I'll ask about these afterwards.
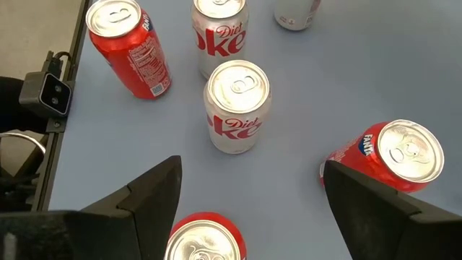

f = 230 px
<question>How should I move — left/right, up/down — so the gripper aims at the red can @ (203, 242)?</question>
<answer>left by 33 millimetres, down by 76 millimetres</answer>
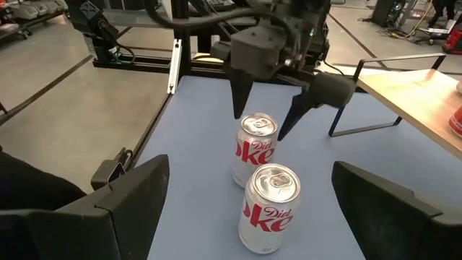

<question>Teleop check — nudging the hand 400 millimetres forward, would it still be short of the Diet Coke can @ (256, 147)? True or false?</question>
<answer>false</answer>
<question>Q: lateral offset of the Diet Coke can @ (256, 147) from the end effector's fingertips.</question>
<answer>right by 22 millimetres</answer>
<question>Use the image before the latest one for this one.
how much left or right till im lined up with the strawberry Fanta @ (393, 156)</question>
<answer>right by 120 millimetres</answer>
